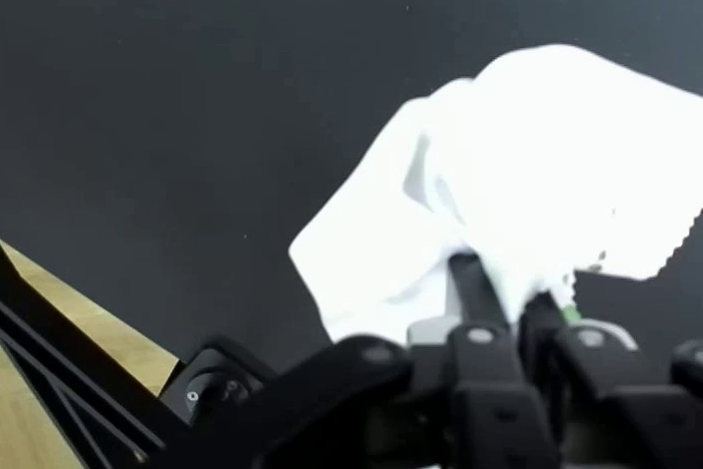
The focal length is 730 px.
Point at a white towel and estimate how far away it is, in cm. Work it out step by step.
Position in the image: (552, 168)
Edges: (508, 54), (578, 270)
Span in pixels = √((578 - 508)² + (270 - 54)²) = 227 px
Real span ≈ 4.9 cm
Depth = focal length · real span / span in pixels = 730 · 4.9 / 227 = 15.8 cm
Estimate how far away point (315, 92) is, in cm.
53.1
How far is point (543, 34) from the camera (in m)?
0.507
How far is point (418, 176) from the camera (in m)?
0.162
